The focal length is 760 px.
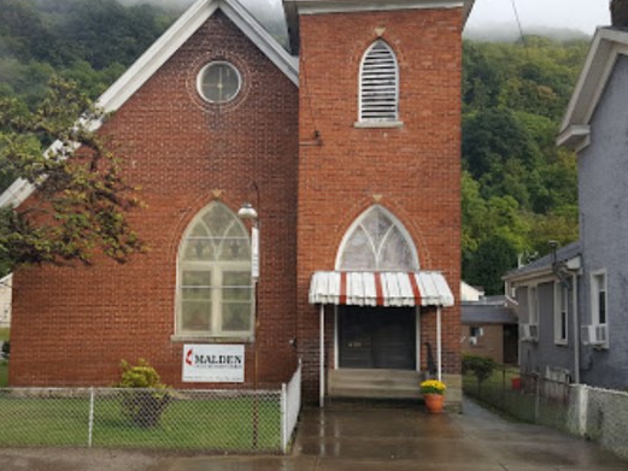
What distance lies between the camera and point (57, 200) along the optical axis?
50.2 ft

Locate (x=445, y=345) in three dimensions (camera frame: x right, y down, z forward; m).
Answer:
(2.77, 2.32, 16.13)

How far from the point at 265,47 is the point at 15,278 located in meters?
7.97

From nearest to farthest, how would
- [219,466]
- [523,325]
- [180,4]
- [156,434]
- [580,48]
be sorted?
[219,466], [156,434], [523,325], [580,48], [180,4]

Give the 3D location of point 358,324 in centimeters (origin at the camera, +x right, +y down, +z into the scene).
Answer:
(98, 197, 1683)

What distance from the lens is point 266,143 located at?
58.0 feet

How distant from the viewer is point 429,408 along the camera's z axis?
1535 cm

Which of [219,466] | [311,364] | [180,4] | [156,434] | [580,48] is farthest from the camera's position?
[180,4]

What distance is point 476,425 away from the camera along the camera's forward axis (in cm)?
1423

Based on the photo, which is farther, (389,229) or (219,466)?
(389,229)

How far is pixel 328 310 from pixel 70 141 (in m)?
6.57

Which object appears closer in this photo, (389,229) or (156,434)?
(156,434)

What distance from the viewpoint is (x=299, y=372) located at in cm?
1517

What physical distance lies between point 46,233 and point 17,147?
5.93 feet

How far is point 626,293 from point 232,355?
870 centimetres

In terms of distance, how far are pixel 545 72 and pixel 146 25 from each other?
28049 mm

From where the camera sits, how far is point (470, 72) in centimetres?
5831

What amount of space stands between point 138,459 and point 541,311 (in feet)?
52.0

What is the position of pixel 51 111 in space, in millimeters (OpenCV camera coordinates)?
(-5479, -2588, 15662)

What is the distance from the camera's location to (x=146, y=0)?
67005mm

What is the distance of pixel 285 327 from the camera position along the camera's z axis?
1731cm

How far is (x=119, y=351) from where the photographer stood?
17.4 m
